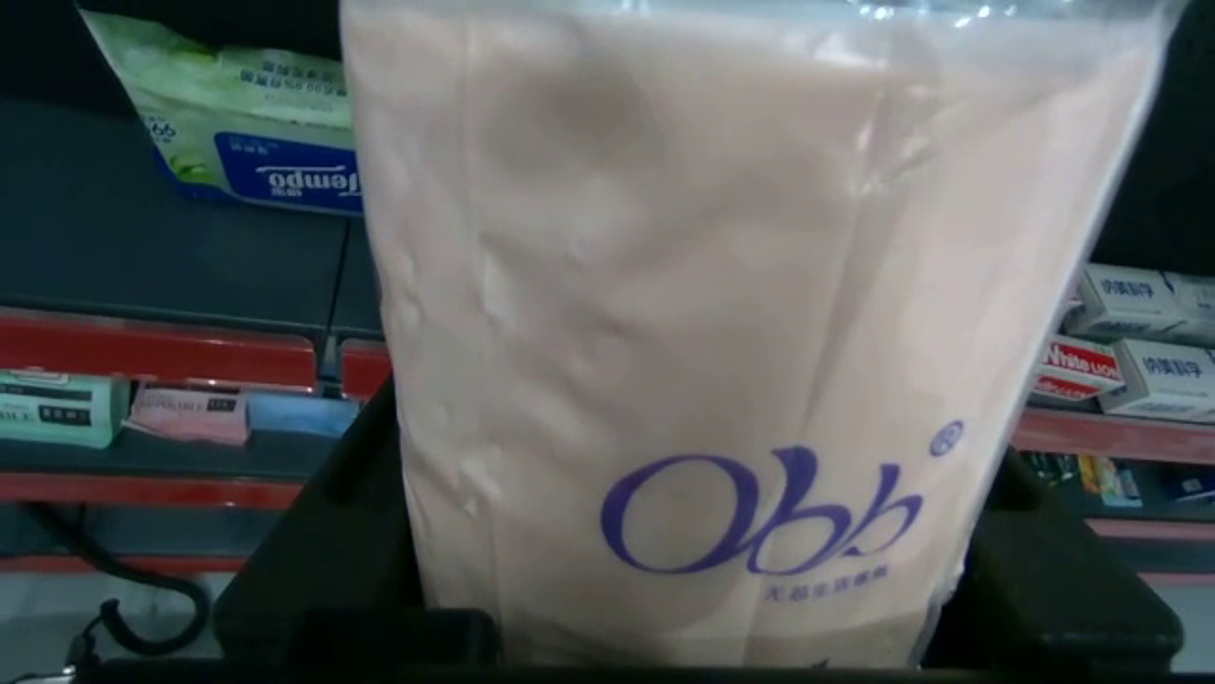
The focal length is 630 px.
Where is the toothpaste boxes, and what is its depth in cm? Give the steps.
Location: (1140, 352)
Edge pixels: (1154, 419), (1162, 345)
Size in pixels = √((1162 - 1154)² + (419 - 345)²) = 74 px
Physical size ≈ 6.7 cm
Depth = focal length × physical size / size in pixels = 630 × 6.7 / 74 = 57.0 cm
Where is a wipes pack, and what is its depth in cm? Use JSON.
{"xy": [247, 124], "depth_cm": 32.2}
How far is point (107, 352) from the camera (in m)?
0.351
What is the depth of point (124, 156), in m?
0.384
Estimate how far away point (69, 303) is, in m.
0.345
